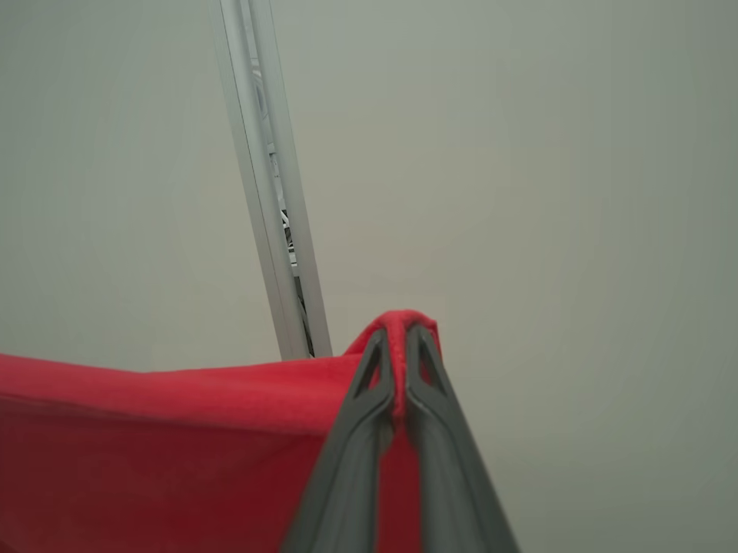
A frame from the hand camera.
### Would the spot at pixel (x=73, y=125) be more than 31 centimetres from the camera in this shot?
Yep.

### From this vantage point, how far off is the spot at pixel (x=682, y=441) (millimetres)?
417 millimetres.

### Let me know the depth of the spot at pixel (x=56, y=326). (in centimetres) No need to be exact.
56 centimetres.

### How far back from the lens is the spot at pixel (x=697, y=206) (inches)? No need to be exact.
15 inches.

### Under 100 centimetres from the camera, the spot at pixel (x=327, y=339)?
Yep.

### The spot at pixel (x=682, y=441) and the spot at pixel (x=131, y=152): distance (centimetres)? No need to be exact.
77 centimetres.

